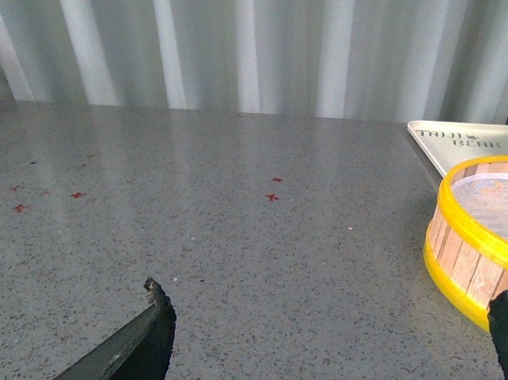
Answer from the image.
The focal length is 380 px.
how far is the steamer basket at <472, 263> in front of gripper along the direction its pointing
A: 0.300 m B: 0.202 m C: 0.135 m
C
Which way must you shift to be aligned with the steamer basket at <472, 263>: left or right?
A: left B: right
B
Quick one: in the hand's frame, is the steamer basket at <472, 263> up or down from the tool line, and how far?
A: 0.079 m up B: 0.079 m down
B
